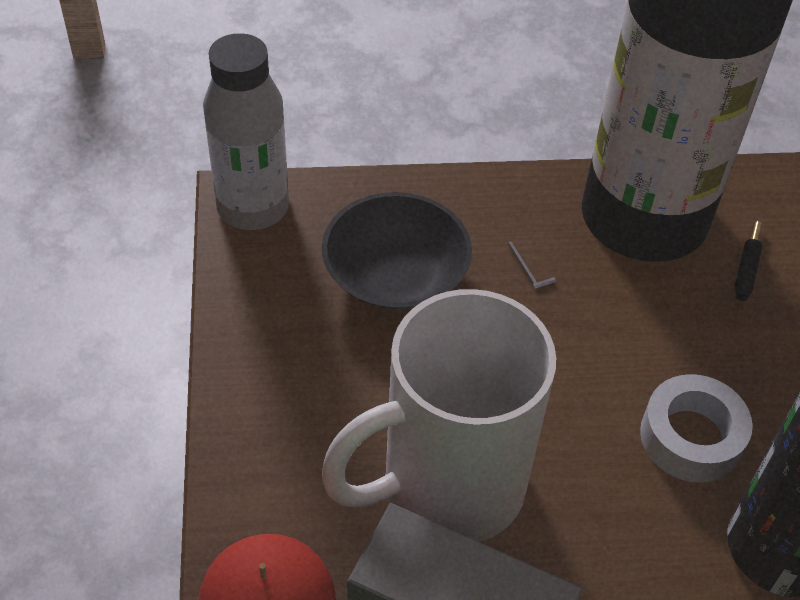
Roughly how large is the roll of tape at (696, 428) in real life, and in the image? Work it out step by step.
Actual size: about 5.1 cm
Endpoints: (648, 404), (742, 451)
Size in the image = sqrt((742 - 648)^2 + (451 - 404)^2) = 105 px
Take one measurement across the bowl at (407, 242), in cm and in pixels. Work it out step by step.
Actual size: about 8.0 cm
Endpoints: (332, 277), (459, 219)
Size in the image = sqrt((459 - 332)^2 + (277 - 219)^2) = 140 px
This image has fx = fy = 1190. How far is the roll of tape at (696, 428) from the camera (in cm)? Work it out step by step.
Distance = focal length * actual size / size in the image = 1190 * 5.1 / 105 = 57.8 cm
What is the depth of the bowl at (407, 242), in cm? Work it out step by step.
Distance = focal length * actual size / size in the image = 1190 * 8.0 / 140 = 68.0 cm
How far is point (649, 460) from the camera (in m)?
0.598
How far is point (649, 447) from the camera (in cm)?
59.5
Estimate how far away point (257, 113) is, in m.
0.618
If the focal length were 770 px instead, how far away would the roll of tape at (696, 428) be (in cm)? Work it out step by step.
Distance = focal length * actual size / size in the image = 770 * 5.1 / 105 = 37.4 cm
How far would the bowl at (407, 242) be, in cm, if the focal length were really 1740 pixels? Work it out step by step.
Distance = focal length * actual size / size in the image = 1740 * 8.0 / 140 = 99.4 cm
